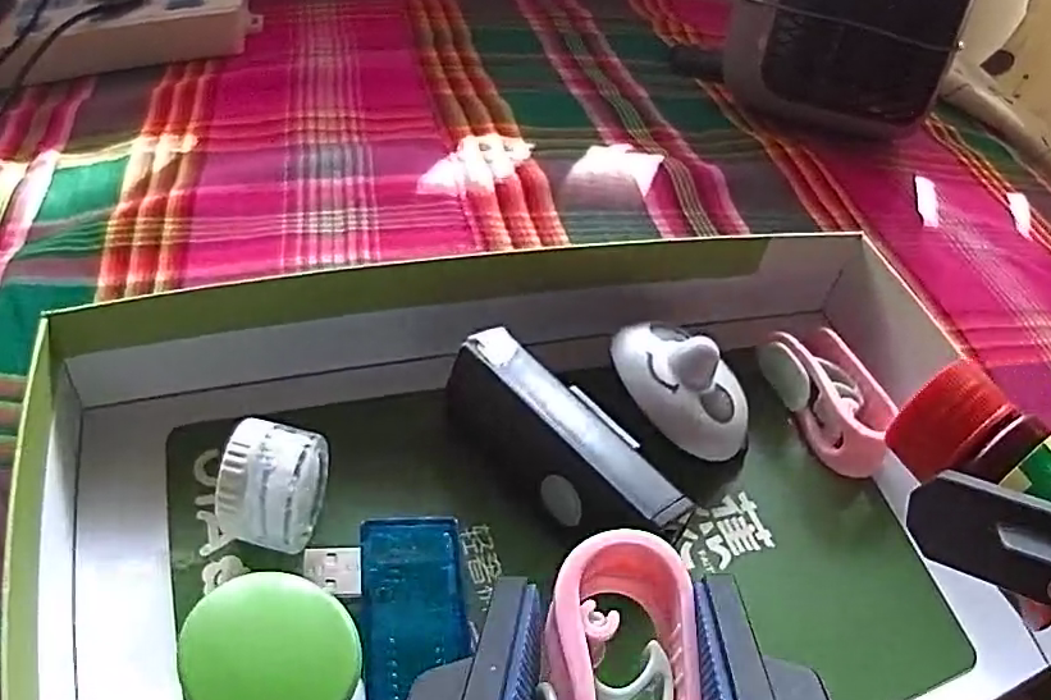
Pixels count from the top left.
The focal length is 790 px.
Prompt: If this photo were mirrored horizontally, which would appear on the right, the green-lidded jar or the white round gadget? Answer in JSON.
Response: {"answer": "the green-lidded jar"}

Prompt: Would it be a mistake to say the green-lidded jar is farther from the camera than the white round gadget? Answer in JSON.
Response: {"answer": "yes"}

Prompt: Rebuilding this photo as paper cutout layers, should the green-lidded jar be placed behind the white round gadget? Answer in JSON.
Response: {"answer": "no"}

Prompt: Would shifting the green-lidded jar to the right, in the camera's view, reduce its clearance from the white round gadget? Answer in JSON.
Response: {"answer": "yes"}

